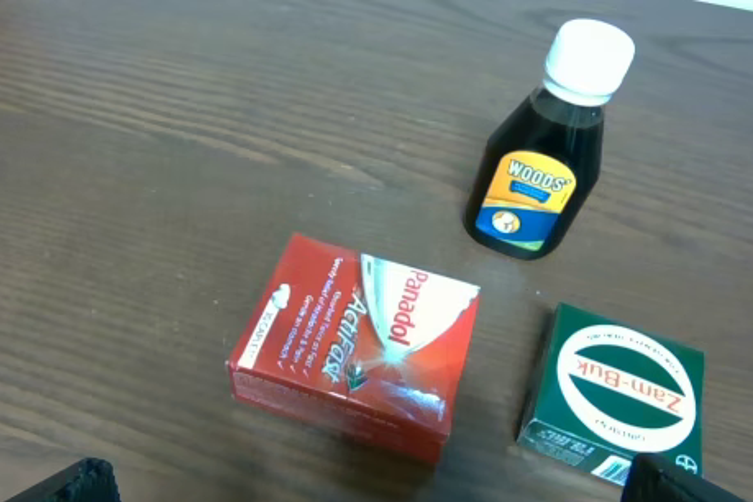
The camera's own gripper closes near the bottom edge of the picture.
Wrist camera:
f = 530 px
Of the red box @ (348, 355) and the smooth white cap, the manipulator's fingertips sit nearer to the red box.
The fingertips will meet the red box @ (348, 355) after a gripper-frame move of 0.3 cm to the left, 3.8 cm down and 10.3 cm forward.
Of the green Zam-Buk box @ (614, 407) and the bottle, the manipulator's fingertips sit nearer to the green Zam-Buk box.
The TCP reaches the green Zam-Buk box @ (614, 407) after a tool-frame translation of 10.1 cm to the right, 5.8 cm down and 9.7 cm forward.
